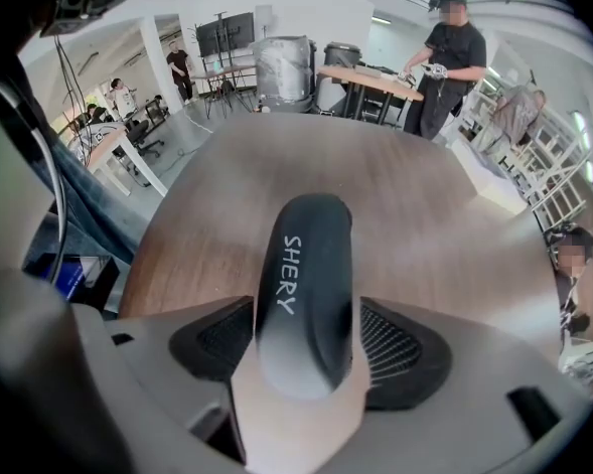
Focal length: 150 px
farther one between pixel 383,289 and the tabletop at pixel 421,195: tabletop at pixel 421,195
distance from camera to pixel 195,276 (centimeters): 14.6
pixel 195,180 vs pixel 263,140 nearer camera: pixel 195,180
depth to pixel 259,235 (centimeters): 16.6
pixel 282,205 depth from viewpoint (centimeters): 18.2
pixel 362,219 depth estimate (centimeters): 17.5
